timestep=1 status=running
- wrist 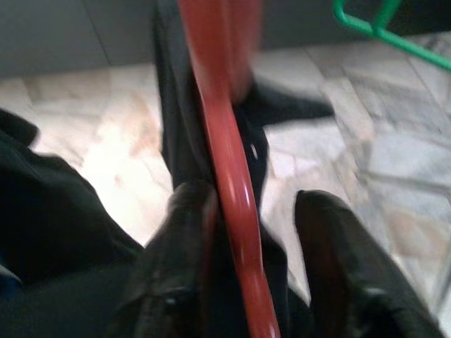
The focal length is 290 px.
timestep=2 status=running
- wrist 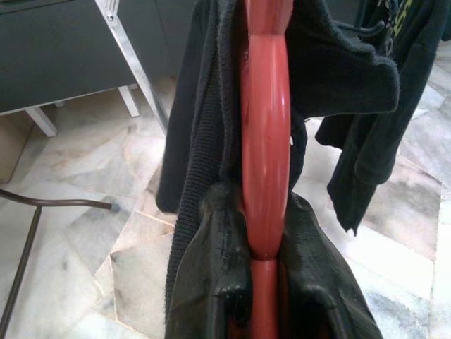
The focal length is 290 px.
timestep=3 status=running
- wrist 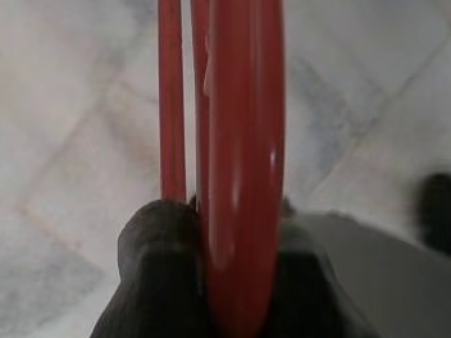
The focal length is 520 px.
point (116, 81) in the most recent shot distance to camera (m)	0.62
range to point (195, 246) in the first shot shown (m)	0.07
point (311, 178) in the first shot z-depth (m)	0.94
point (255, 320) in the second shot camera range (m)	0.06
